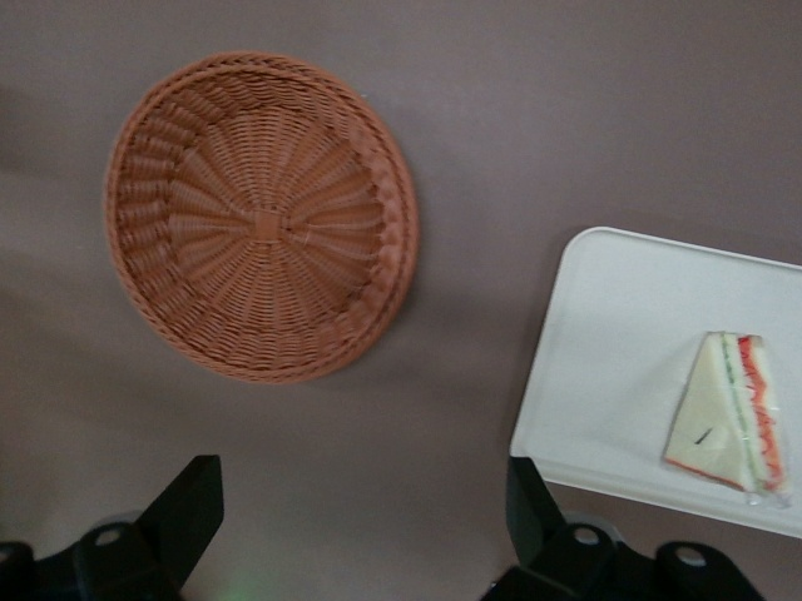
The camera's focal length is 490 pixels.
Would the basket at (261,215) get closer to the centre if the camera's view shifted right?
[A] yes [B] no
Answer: [B]
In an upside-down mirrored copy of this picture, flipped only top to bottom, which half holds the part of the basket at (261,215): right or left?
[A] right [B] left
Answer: [B]
